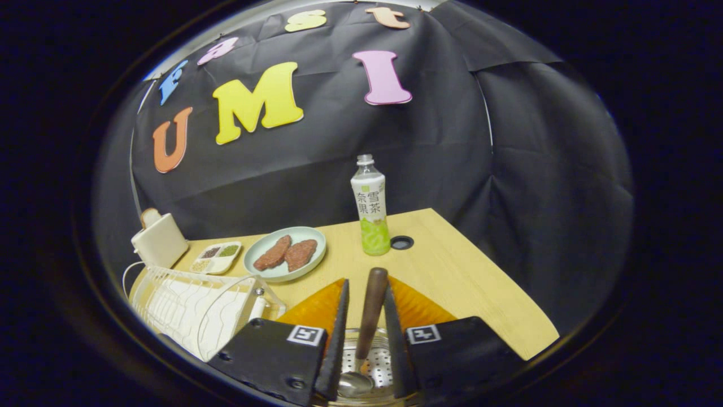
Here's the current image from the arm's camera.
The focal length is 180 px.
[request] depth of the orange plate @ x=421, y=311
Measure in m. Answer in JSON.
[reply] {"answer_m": 0.085}
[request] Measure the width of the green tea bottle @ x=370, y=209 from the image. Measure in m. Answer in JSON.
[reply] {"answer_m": 0.050}
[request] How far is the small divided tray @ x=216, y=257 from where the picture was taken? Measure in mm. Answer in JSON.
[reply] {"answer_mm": 350}
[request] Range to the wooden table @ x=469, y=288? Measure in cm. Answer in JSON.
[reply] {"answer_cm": 23.3}
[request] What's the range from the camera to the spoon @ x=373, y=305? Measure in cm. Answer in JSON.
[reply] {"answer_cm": 11.1}
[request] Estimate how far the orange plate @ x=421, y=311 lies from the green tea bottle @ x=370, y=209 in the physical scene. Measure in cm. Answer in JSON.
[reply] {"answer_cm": 24.5}
